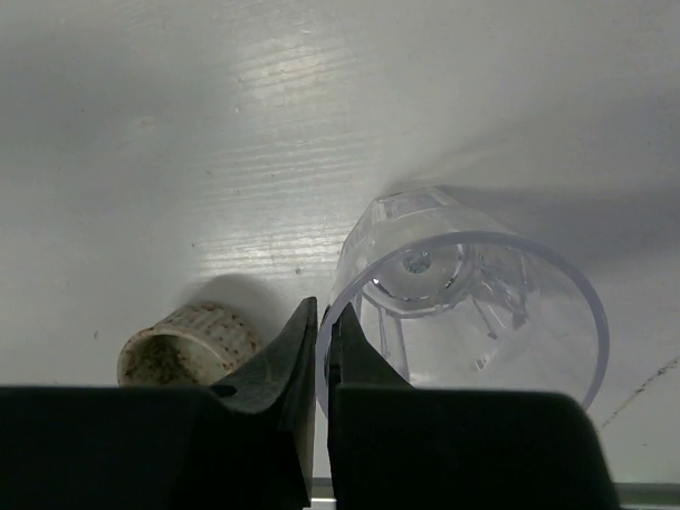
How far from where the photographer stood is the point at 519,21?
0.173m

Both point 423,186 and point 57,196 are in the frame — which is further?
point 57,196

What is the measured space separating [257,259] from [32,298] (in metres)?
0.160

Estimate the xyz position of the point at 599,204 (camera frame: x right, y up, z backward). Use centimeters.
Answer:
(11.2, 2.2, -18.7)

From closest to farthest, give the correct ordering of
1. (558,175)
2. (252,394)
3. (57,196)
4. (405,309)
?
(252,394) → (558,175) → (405,309) → (57,196)

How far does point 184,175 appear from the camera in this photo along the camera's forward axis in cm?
22.7

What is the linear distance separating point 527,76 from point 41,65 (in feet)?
0.776

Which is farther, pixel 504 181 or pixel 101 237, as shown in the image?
pixel 101 237

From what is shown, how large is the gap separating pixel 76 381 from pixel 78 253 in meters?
0.095

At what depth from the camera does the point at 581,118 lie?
7.02 inches

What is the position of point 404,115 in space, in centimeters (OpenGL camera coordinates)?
(2.9, 6.2, -19.3)

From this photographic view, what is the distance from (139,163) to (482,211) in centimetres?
17.6

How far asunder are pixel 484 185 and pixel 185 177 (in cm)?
14.8

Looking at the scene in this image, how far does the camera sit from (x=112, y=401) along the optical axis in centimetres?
3.4

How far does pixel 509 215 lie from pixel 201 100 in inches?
6.11

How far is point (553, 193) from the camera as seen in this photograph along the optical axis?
0.190 meters

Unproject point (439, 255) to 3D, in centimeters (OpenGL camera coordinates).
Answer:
(4.6, 0.0, -20.1)

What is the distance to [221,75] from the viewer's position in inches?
8.11

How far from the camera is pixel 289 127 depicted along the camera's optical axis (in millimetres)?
207

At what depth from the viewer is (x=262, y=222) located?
0.225 meters

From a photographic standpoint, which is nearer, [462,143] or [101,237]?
[462,143]

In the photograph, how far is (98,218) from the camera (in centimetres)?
24.7

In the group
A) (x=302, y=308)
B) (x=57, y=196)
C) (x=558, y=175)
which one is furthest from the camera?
(x=57, y=196)
